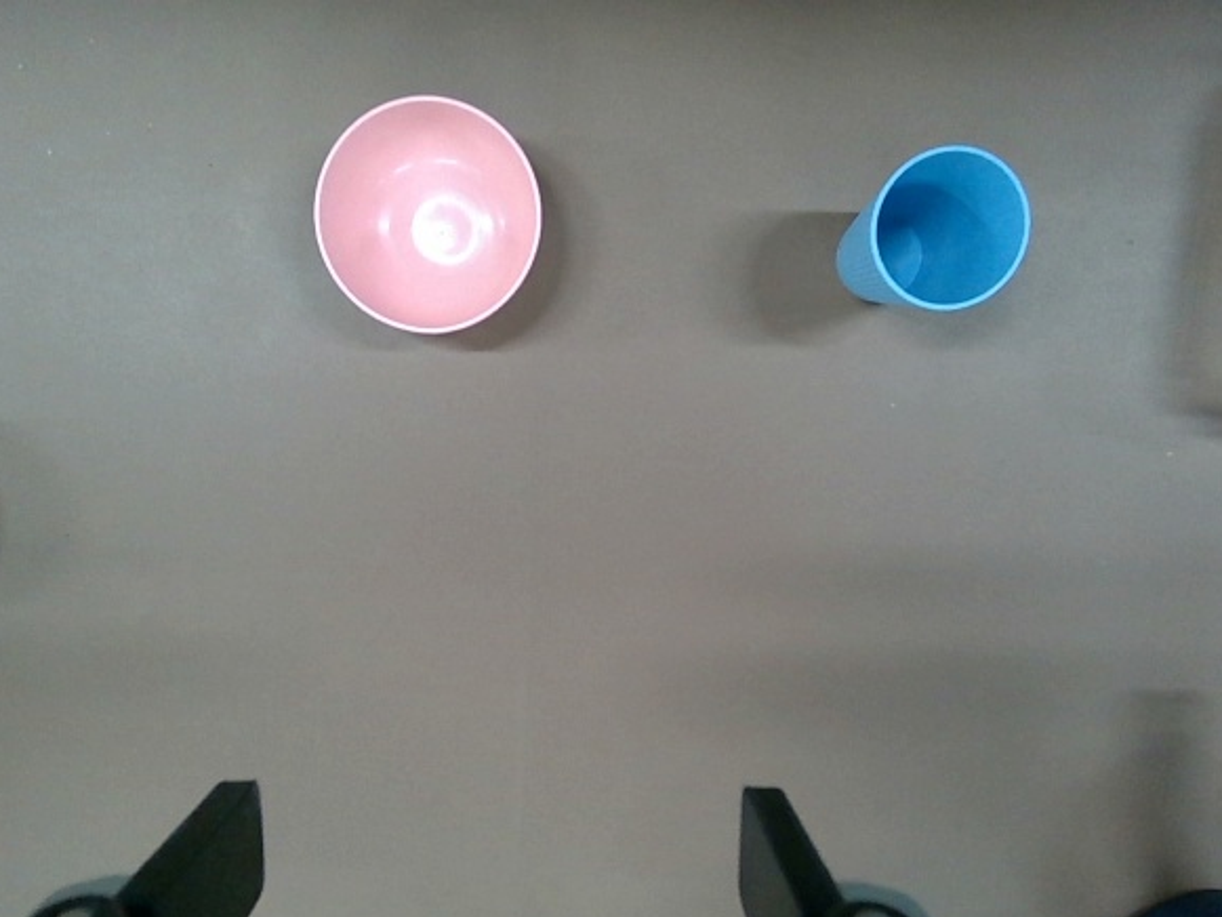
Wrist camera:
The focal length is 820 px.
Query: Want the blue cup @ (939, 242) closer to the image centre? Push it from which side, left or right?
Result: right
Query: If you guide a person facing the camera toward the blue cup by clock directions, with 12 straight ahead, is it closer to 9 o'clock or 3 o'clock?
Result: 9 o'clock
